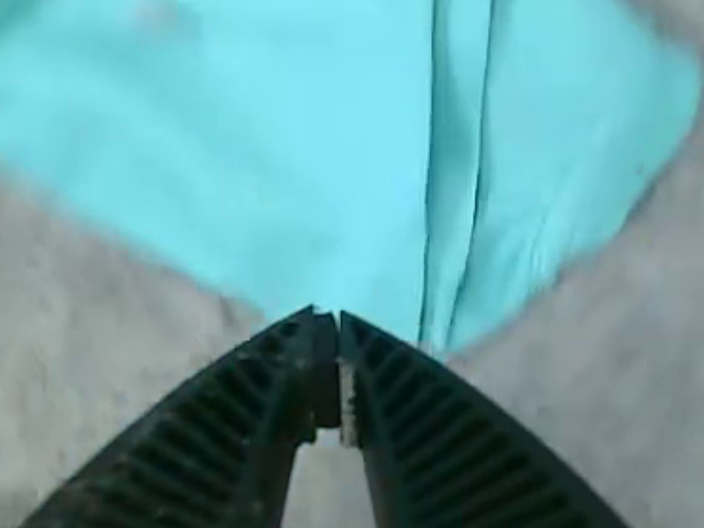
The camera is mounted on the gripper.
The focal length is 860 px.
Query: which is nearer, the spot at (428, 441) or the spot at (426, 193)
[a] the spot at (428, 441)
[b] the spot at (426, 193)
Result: a
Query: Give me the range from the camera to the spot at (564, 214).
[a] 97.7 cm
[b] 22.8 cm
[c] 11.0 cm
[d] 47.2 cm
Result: b
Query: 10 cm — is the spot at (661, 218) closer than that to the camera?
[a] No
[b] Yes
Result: a
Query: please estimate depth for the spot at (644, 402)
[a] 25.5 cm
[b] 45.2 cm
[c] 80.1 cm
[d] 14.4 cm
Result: a
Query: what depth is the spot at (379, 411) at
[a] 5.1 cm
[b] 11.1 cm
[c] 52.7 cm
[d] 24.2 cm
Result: b
